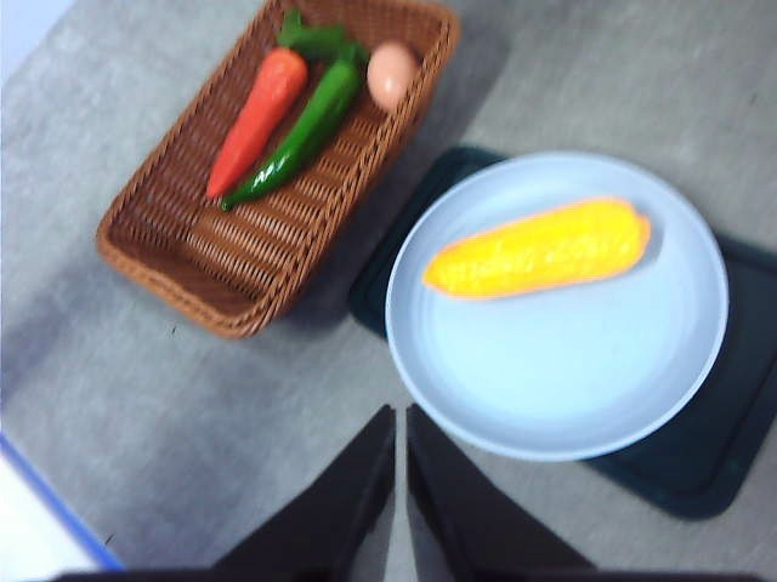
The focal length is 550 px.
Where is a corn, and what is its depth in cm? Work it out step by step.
Pixel: (591, 239)
Edges: (424, 282), (650, 225)
Apparent size = √((650 − 424)² + (282 − 225)²) = 233 px
Real size ≈ 14.0 cm
Distance from the camera = focal length × real size / apparent size = 550 × 14.0 / 233 = 33.0 cm
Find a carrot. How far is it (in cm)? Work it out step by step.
Pixel: (282, 78)
Edges: (223, 195), (294, 52)
Apparent size = √((294 − 223)² + (195 − 52)²) = 160 px
Real size ≈ 13.3 cm
Distance from the camera = focal length × real size / apparent size = 550 × 13.3 / 160 = 45.7 cm
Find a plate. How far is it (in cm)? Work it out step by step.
Pixel: (571, 372)
Edges: (386, 306), (727, 306)
Apparent size = 727 − 386 = 341 px
Real size ≈ 19.8 cm
Distance from the camera = focal length × real size / apparent size = 550 × 19.8 / 341 = 31.9 cm
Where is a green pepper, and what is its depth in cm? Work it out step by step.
Pixel: (322, 115)
Edges: (252, 199), (358, 67)
Apparent size = √((358 − 252)² + (199 − 67)²) = 169 px
Real size ≈ 14.0 cm
Distance from the camera = focal length × real size / apparent size = 550 × 14.0 / 169 = 45.6 cm
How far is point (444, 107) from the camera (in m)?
0.456
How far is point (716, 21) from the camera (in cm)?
40.7
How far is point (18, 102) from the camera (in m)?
0.667
